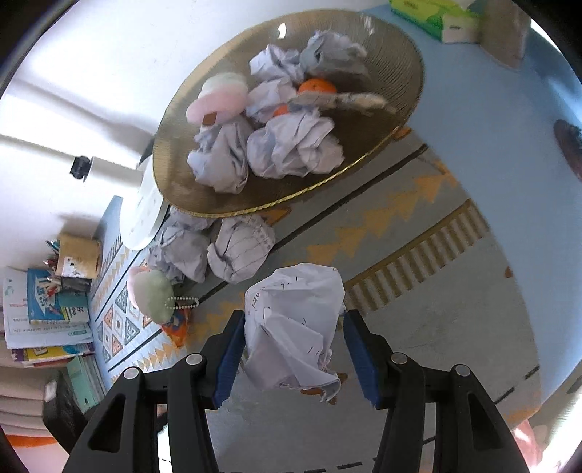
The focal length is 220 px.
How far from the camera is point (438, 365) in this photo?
5.11 inches

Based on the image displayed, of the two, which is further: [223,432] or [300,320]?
[223,432]

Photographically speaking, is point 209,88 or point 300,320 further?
point 209,88

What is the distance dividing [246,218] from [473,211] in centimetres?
19.5

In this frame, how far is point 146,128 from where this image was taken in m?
0.284

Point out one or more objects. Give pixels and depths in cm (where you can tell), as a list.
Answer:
- crumpled white paper ball (294, 323): 9.3 cm
- green tissue box (436, 18)
- pink plush (218, 98): 16.3 cm
- woven basket (396, 54)

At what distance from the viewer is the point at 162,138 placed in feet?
0.722

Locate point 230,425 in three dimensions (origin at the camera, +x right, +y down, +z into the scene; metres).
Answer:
(-0.074, 0.206, 0.199)

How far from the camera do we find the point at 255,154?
17.1cm

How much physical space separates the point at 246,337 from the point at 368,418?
0.146m

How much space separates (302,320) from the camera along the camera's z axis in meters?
0.100

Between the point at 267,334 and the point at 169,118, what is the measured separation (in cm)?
29.4

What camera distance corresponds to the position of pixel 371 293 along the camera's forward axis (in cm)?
16.4

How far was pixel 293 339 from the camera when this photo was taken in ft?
0.296

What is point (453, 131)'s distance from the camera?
141mm

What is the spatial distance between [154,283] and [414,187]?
262mm

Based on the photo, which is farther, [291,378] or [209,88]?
[209,88]

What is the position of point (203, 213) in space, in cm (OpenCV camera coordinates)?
(-6.8, -2.9, 15.8)
